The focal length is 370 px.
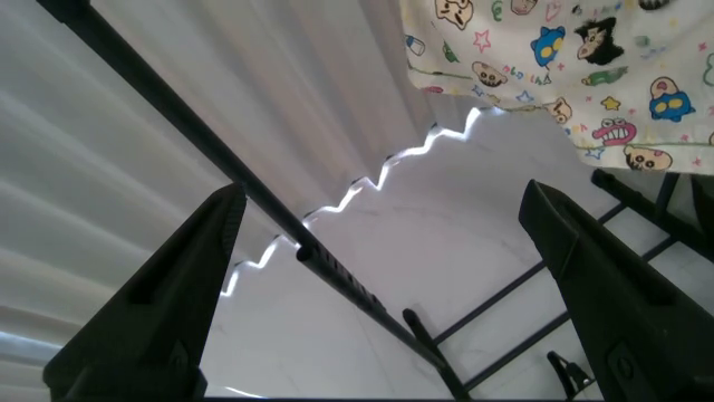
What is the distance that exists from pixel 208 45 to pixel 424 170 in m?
0.834

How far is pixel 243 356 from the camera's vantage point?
121.0 centimetres

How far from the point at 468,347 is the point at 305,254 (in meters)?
0.743

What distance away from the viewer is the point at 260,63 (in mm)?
756

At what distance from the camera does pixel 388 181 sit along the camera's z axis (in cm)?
132.7

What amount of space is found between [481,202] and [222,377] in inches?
40.52

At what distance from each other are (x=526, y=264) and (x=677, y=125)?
2.261 feet

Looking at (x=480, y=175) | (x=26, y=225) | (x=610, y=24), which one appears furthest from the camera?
(x=480, y=175)

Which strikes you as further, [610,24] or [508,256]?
[508,256]

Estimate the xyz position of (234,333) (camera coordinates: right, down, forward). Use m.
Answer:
(-0.410, 0.445, 1.259)

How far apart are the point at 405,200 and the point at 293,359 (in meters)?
0.636

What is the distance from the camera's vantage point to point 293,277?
4.211 feet

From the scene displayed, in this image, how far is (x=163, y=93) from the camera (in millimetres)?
235

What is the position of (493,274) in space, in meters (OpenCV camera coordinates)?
(0.412, 0.204, 1.068)

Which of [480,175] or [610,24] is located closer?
[610,24]

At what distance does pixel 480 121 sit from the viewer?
4.322ft

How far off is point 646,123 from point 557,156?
2.582 feet

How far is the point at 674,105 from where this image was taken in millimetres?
414

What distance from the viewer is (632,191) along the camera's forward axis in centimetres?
103.1

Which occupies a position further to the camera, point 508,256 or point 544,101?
point 508,256

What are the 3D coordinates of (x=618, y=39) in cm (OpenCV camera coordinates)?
(29.1, -18.1, 39.4)

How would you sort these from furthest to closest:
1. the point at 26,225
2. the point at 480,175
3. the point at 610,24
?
the point at 480,175
the point at 26,225
the point at 610,24

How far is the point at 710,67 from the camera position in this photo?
369mm
